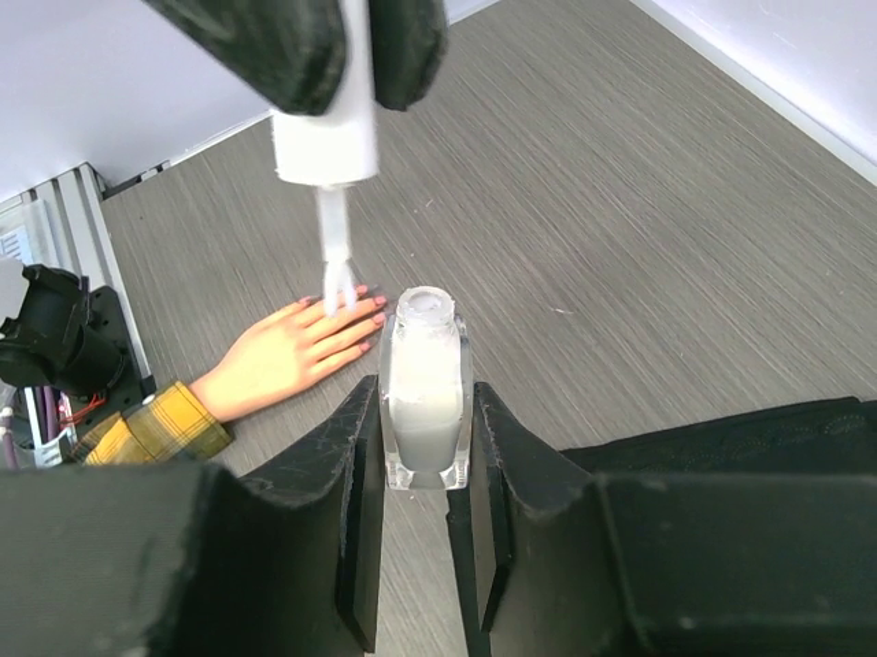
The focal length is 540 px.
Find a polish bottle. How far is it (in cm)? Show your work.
Location: (426, 390)
Endpoints: (381, 388), (472, 388)
Size in the image = 472 - 381 = 91 px
Physical size ≈ 2.0 cm
Distance = focal length × physical size / size in the image = 540 × 2.0 / 91 = 11.9 cm
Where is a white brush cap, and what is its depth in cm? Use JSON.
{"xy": [326, 137], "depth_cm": 8.3}
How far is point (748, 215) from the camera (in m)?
0.52
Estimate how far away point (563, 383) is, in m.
0.47
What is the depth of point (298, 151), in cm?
8.5
